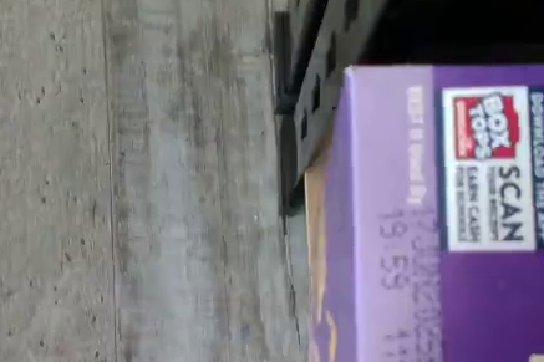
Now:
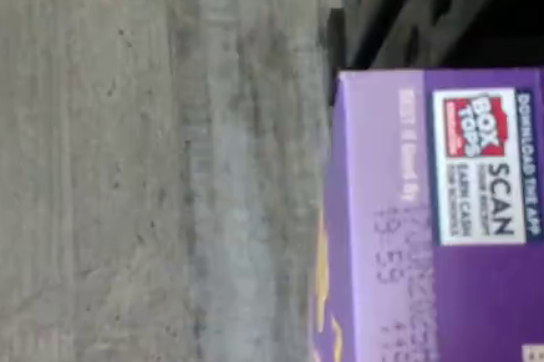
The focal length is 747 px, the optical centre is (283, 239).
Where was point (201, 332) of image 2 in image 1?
[133, 359]
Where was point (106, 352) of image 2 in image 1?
out of view
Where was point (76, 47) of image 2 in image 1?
[3, 51]
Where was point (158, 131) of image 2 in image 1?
[91, 141]
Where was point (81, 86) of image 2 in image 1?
[7, 93]
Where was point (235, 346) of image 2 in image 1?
out of view
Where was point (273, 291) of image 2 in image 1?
[212, 314]
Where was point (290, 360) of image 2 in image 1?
out of view
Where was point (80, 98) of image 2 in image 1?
[6, 106]
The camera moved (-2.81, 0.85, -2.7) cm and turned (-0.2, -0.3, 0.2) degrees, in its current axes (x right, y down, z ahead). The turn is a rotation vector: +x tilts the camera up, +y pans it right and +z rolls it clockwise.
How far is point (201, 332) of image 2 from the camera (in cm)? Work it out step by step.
Same point in image 1: (133, 359)
Lens distortion: small
Corrected for the turn = (133, 359) rotated by (0.2, 0.3, -0.2) degrees = (138, 357)
Disparity in x = 138 - 201 = -63 px
Pixels from centre = 138 - 283 = -145 px
Depth = (focal length · move right - pixels from centre · move ahead) / disparity = (747 · (-2.81) - (-145) · (-2.7)) / (-63) = (-2099.07 - 391.5) / (-63) = -2490.57 / (-63) = 39.5 cm
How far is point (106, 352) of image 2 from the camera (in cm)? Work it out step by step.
Same point in image 1: out of view, so can't triangulate
Estimated depth ≈ 39.1 cm
